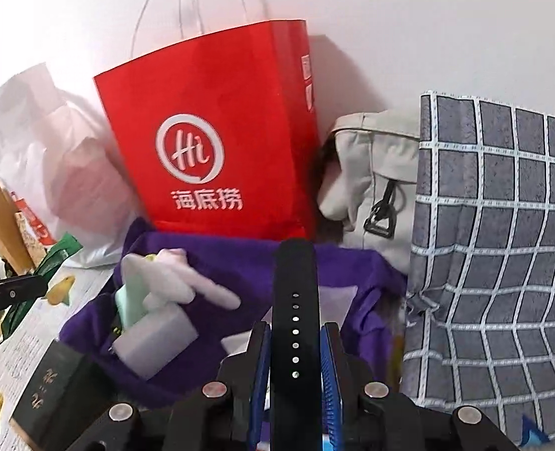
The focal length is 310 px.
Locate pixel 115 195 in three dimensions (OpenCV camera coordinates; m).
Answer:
(-0.236, -0.048, 0.403)

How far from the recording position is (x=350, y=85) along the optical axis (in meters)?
0.345

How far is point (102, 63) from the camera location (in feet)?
1.290

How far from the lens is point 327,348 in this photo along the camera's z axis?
96mm

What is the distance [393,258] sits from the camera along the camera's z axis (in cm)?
30.7

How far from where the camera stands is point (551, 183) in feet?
0.618

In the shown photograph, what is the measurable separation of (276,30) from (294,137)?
0.358ft

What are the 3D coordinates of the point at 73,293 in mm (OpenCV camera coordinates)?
(-323, 98, 398)

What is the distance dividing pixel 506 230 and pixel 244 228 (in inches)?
11.10

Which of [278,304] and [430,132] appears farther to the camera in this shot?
[430,132]

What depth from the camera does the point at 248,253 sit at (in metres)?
0.367

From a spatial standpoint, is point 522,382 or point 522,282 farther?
point 522,282

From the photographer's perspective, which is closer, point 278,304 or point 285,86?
point 278,304

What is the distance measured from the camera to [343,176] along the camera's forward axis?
1.097ft

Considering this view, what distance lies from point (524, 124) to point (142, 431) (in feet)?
1.006

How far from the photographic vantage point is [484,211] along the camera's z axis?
0.205 meters

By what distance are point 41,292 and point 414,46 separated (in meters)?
0.454

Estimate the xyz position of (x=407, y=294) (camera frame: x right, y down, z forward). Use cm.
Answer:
(11.6, 6.0, 25.1)

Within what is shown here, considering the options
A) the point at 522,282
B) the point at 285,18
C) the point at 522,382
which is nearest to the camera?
the point at 522,382

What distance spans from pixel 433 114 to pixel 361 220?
14.8 centimetres

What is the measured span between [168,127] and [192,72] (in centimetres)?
7.0

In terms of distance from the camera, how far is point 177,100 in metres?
0.286

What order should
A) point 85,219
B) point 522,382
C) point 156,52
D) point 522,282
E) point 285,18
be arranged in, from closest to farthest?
point 522,382
point 522,282
point 156,52
point 285,18
point 85,219
